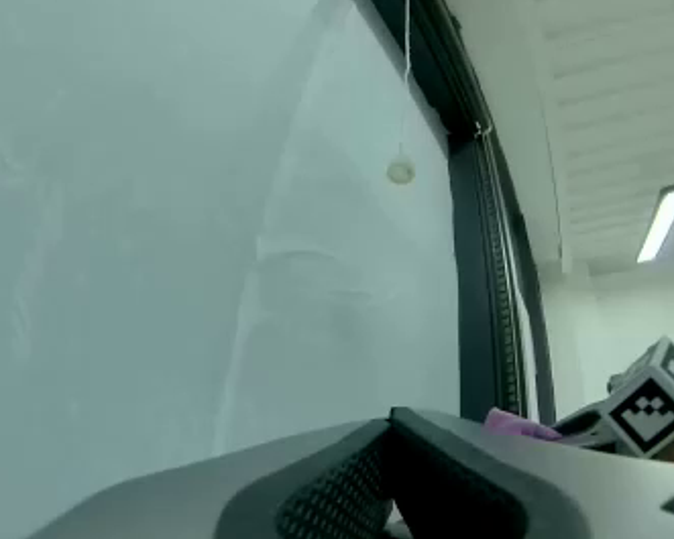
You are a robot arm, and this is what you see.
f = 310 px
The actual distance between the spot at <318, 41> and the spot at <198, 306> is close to 30.2 centimeters.
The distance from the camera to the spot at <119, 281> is 11.8 centimeters.
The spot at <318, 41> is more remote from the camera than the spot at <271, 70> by 6.5 centimeters.
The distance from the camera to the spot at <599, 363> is 200.2 centimeters.
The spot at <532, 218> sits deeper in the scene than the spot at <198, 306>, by 173.2 centimeters.
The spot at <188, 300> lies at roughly 14.2 centimeters from the camera.
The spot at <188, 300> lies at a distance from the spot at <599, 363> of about 307.2 centimeters.
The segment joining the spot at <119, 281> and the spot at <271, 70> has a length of 19.9 centimeters.
